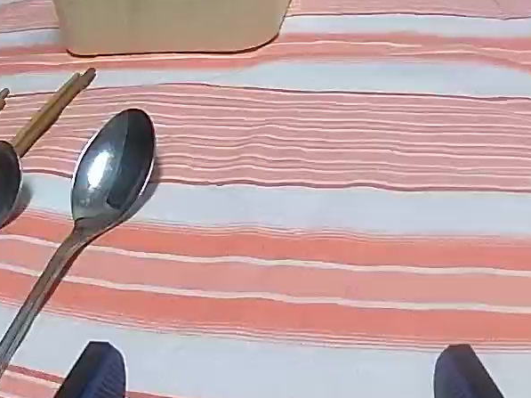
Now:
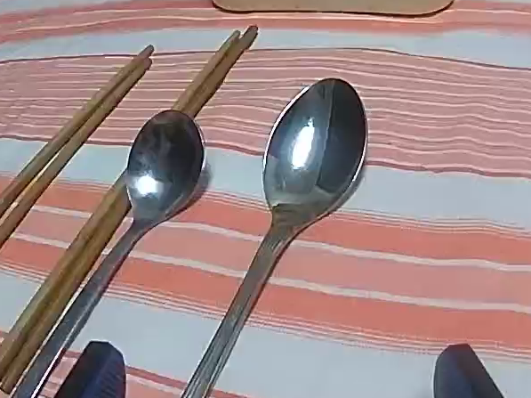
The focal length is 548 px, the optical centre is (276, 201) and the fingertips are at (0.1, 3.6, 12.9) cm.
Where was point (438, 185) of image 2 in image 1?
[218, 196]
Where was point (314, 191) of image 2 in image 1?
[104, 206]
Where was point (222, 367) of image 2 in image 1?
[17, 347]
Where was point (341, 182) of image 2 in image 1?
[127, 197]
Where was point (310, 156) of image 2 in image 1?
[105, 176]
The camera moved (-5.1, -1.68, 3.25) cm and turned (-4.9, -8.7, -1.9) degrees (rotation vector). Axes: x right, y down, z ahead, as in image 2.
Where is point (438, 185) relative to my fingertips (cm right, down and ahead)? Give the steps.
In image 1: (218, 196)
Lens distortion: small
Without the rotation = (218, 196) rotated by (4.9, 8.7, 1.9) degrees = (302, 148)
Parallax in x = 302 - 438 = -136 px
Pixels from centre = 302 - 276 = 26 px
Depth = (focal length * move right - pixels from centre * move ahead) / parallax = (548 * (-5.1) - 26 * 3.25) / (-136) = (-2794.8 - 84.5) / (-136) = -2879.3 / (-136) = 21.2 cm
Right of the camera: about 6.4 cm
Down from the camera: about -0.6 cm
From the fingertips = (right, down, depth) - fingertips = (6.4, -0.6, 21.2) - (0.1, 3.6, 12.9) = (6.3, -4.2, 8.3) cm
Would closing now pinch that exact spot? no
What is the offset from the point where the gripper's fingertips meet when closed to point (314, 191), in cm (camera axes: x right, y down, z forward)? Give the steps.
In image 1: (104, 206)
Lens distortion: small
Without the rotation = (104, 206) rotated by (4.9, 8.7, 1.9) degrees = (192, 155)
Parallax in x = 192 - 314 = -122 px
Pixels from centre = 192 - 276 = -84 px
Depth = (focal length * move right - pixels from centre * move ahead) / parallax = (548 * (-5.1) - (-84) * 3.25) / (-122) = (-2794.8 - (-273)) / (-122) = -2521.8 / (-122) = 20.7 cm
Right of the camera = (x - centre x) * depth / focal length = (314 - 276) * 20.7 / 548 = 1.4 cm
Down from the camera = (y - centre y) * depth / focal length = (191 - 201) * 20.7 / 548 = -0.4 cm
From the fingertips = (right, down, depth) - fingertips = (1.4, -0.4, 20.7) - (0.1, 3.6, 12.9) = (1.3, -4.0, 7.8) cm
Would closing now pinch that exact spot? no
